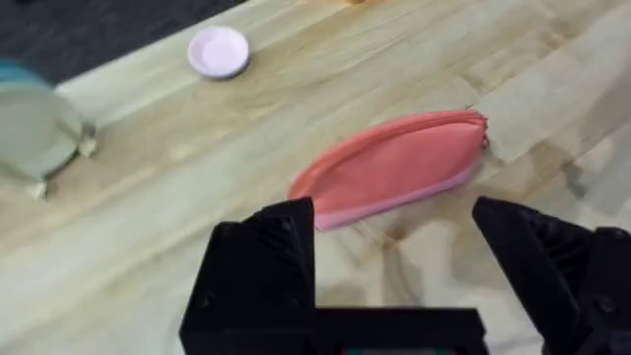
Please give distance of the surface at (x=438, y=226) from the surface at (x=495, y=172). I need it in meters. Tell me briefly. Around 0.108 m.
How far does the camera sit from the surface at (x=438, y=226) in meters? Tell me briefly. Approximately 0.425 m.
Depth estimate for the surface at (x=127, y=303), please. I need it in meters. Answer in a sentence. It's 0.378 m away.
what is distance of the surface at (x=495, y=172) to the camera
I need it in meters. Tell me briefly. Close to 0.452 m.
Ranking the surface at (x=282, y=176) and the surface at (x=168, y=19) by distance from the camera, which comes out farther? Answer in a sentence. The surface at (x=168, y=19), it's more distant.
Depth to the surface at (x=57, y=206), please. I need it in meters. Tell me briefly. 0.410 m or so.
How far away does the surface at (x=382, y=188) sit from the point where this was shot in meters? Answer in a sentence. The depth is 0.381 m.
